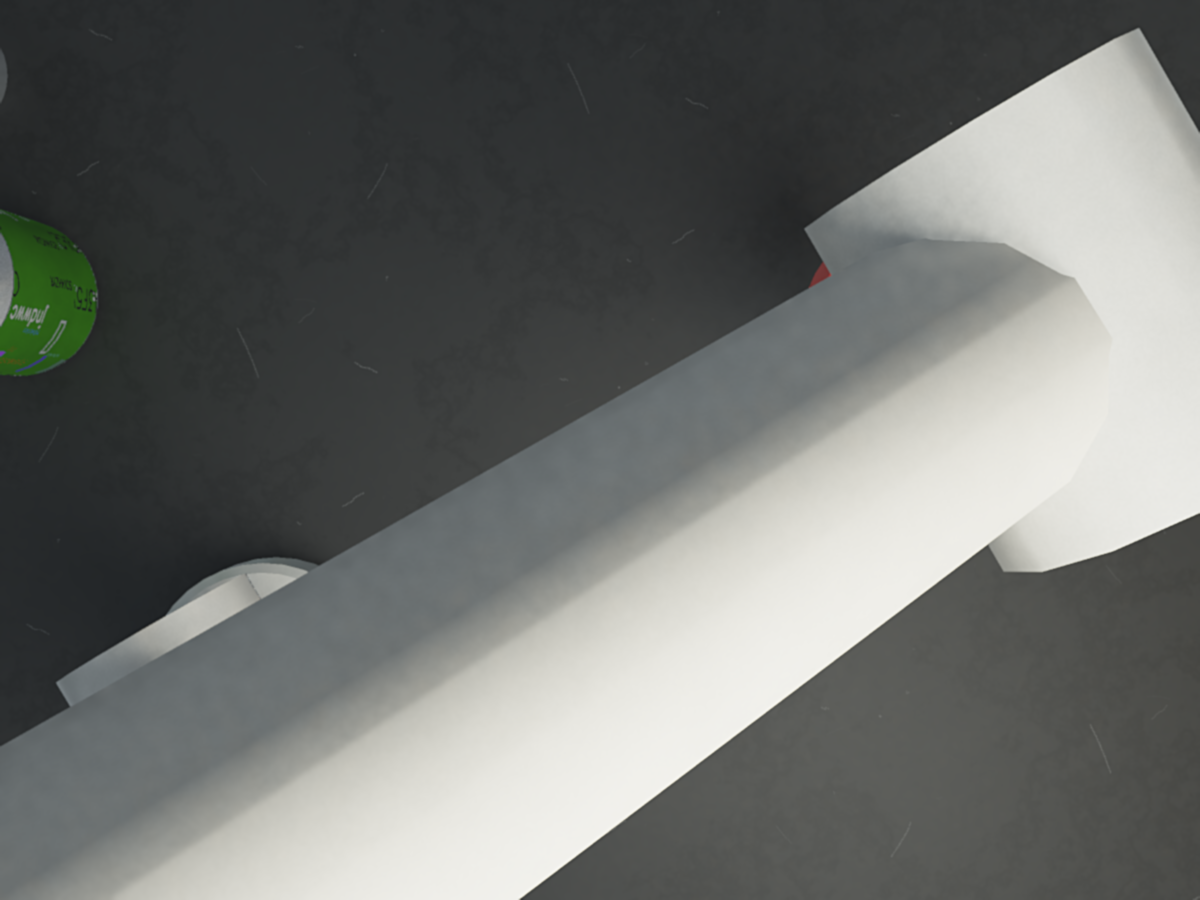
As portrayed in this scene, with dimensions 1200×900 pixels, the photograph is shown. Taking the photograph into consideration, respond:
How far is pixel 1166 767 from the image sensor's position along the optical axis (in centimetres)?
71.7

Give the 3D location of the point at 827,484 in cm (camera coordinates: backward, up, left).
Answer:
(-25.6, -0.6, -3.9)

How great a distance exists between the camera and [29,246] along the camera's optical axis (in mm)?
632

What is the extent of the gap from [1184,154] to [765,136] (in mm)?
418

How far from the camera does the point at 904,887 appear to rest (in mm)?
718

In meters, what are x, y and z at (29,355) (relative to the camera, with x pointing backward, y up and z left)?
(-0.659, 0.042, 0.254)

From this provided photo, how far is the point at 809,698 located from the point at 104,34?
465mm

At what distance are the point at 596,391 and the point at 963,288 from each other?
431mm

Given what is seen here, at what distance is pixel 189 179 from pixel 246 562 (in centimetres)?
18.6

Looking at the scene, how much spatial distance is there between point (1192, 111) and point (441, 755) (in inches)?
24.30

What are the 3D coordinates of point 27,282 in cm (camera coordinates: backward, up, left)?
(-62.0, 7.0, 24.0)

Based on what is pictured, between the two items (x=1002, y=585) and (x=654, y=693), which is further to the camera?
(x=1002, y=585)

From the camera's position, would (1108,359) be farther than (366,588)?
Yes

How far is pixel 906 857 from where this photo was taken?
718 mm

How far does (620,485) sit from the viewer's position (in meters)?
0.245

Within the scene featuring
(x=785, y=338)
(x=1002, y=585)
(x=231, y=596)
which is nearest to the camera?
(x=785, y=338)

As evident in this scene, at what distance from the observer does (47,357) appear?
0.681 meters

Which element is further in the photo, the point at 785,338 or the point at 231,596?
the point at 231,596

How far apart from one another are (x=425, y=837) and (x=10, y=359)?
502mm

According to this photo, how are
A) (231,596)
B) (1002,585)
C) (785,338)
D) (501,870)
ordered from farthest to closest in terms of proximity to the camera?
(1002,585) > (231,596) > (785,338) > (501,870)

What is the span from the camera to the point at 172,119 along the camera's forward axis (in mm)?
709

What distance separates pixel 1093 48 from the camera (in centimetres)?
70.8

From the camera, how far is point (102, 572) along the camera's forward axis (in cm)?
71.4
